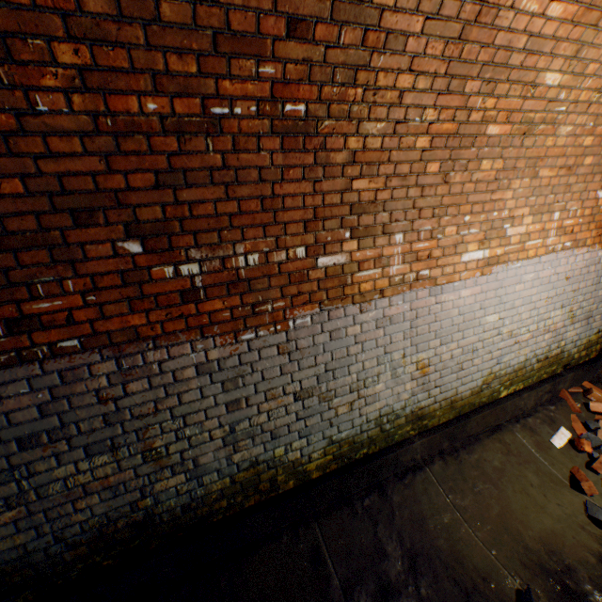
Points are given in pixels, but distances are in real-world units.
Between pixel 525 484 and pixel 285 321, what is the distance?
2.96 m

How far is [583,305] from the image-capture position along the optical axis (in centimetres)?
399

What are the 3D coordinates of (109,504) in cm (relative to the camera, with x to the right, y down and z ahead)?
(-136, 145, 214)

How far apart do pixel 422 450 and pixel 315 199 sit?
2.74m

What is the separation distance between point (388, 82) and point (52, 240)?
2.27 meters

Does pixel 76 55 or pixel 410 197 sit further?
pixel 410 197

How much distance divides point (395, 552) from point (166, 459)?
6.64 ft

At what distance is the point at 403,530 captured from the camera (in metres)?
2.64

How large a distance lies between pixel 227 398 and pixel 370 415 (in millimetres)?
1420

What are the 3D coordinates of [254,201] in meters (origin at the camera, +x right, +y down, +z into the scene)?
(-0.32, -0.67, 2.04)

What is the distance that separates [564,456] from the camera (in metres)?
3.26

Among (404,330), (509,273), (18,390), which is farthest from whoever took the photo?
(509,273)

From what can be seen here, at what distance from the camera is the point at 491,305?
10.8ft

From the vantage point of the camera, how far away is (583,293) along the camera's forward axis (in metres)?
3.95

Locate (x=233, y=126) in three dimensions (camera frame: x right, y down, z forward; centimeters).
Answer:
(-40, -103, 178)

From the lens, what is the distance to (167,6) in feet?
4.49

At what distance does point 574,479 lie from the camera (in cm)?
306

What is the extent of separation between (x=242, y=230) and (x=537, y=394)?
4117 mm

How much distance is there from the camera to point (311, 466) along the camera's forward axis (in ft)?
9.06

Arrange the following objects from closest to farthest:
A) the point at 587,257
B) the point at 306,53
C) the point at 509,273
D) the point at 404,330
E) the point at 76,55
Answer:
the point at 76,55
the point at 306,53
the point at 404,330
the point at 509,273
the point at 587,257

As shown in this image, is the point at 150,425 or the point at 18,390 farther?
the point at 150,425

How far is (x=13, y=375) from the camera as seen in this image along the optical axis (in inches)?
70.1

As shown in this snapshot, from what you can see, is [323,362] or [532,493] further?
[532,493]
